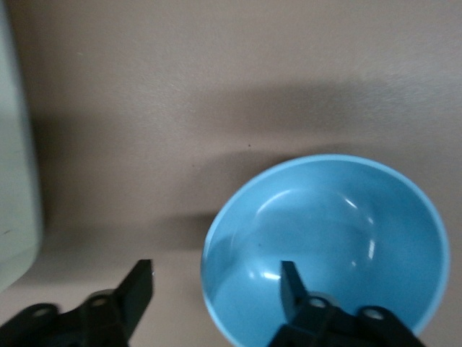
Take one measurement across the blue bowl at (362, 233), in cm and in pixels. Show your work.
Physical span ≈ 13.8 cm
Edges: (202, 257), (446, 238)
Span in the image = √((446 - 202)² + (257 - 238)²) = 245 px
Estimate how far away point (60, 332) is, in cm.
10.2
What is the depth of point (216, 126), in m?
0.185
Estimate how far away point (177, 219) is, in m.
0.200
